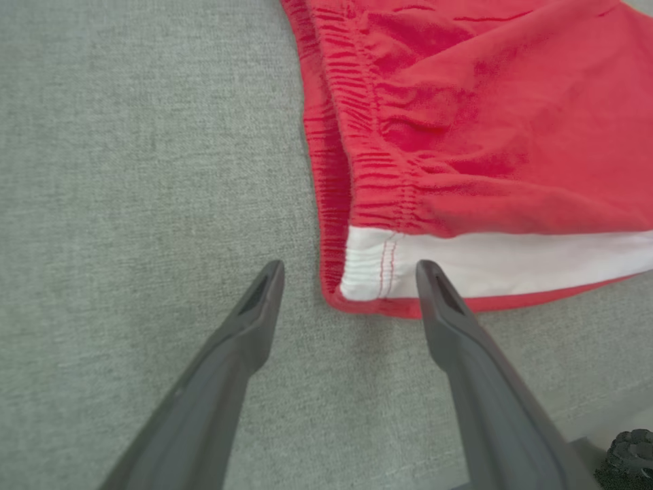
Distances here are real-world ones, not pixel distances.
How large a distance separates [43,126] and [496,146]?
16.5 cm

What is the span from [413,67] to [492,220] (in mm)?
67

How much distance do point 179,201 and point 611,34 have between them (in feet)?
0.788

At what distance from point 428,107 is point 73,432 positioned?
0.507 ft

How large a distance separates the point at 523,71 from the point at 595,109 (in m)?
0.045

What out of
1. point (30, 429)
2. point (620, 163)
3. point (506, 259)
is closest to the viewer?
point (30, 429)

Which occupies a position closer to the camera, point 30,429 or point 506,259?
point 30,429

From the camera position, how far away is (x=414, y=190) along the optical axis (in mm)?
98

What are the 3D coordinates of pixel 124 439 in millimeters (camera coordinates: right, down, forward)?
(-58, 56, 97)

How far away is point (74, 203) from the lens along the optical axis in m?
0.109

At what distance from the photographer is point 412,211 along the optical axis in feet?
0.324

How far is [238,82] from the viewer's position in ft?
0.422

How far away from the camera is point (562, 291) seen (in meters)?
0.133

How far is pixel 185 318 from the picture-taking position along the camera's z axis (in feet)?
0.348

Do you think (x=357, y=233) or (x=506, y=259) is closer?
(x=357, y=233)

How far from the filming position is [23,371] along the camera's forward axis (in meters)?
0.097

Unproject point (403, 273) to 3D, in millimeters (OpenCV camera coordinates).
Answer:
(26, 10, 111)

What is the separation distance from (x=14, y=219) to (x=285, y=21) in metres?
0.125

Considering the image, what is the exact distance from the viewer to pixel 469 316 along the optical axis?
3.09 inches

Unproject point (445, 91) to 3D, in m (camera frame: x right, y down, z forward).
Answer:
(0.045, -0.059, 0.123)

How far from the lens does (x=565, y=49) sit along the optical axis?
15.6 cm

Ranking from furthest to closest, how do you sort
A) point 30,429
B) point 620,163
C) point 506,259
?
point 620,163 → point 506,259 → point 30,429

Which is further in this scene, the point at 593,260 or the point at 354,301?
the point at 593,260
